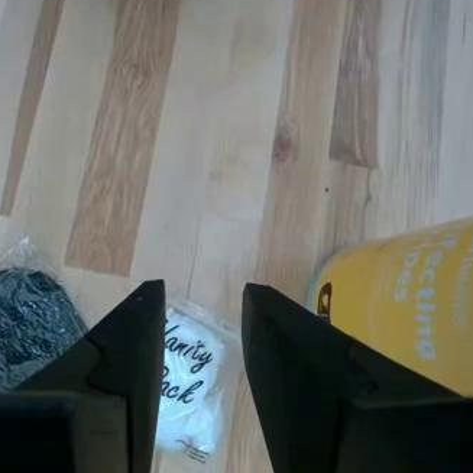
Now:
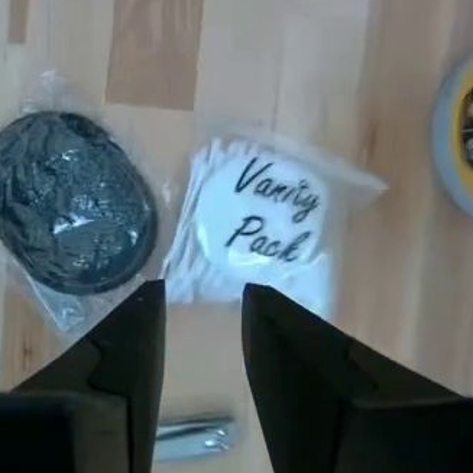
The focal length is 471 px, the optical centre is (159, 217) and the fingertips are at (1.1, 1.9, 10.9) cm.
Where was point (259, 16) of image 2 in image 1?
[183, 213]
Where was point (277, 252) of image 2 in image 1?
[176, 395]
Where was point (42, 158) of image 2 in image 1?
[9, 305]
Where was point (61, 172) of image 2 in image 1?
[22, 317]
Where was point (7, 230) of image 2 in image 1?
out of view
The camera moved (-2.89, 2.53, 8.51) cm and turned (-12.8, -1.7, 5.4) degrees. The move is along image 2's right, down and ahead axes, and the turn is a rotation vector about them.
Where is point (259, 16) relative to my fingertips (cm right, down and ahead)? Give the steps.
In image 1: (183, 213)
Lens distortion: small
Corrected for the turn = (183, 213) rotated by (12.8, 1.7, -5.4) degrees = (192, 103)
Disparity in y = 103 - 16 = 87 px
Pixels from centre = 103 - 217 = -114 px
Depth = (focal length × move down - pixels from centre × move ahead) / disparity = (471 × 2.53 - (-114) × 8.51) / 87 = (1191.63 - (-970.14)) / 87 = 2161.77 / 87 = 24.8 cm
Right of the camera = (x - centre x) × depth / focal length = (259 - 159) × 24.8 / 471 = 5.3 cm
Down from the camera = (y - centre y) × depth / focal length = (16 - 217) × 24.8 / 471 = -10.6 cm
Offset = (right, down, depth) - fingertips = (5.3, -10.6, 24.8) - (1.1, 1.9, 10.9) = (4.2, -12.5, 13.9) cm
Between the fingers? no
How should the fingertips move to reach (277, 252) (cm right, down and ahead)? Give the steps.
In image 1: (176, 395)
Lens distortion: small
Corrected for the turn = (176, 395) rotated by (12.8, 1.7, -5.4) degrees = (200, 280)
Disparity in x = 200 - 277 = -77 px
Pixels from centre = 200 - 159 = 41 px
Depth = (focal length × move right - pixels from centre × move ahead) / disparity = (471 × (-2.89) - 41 × 8.51) / (-77) = (-1361.19 - 348.91) / (-77) = -1710.1 / (-77) = 22.2 cm
Right of the camera = (x - centre x) × depth / focal length = (277 - 159) × 22.2 / 471 = 5.6 cm
Down from the camera = (y - centre y) × depth / focal length = (252 - 217) × 22.2 / 471 = 1.6 cm
Offset = (right, down, depth) - fingertips = (5.6, 1.6, 22.2) - (1.1, 1.9, 10.9) = (4.5, -0.3, 11.3) cm
Between the fingers? no
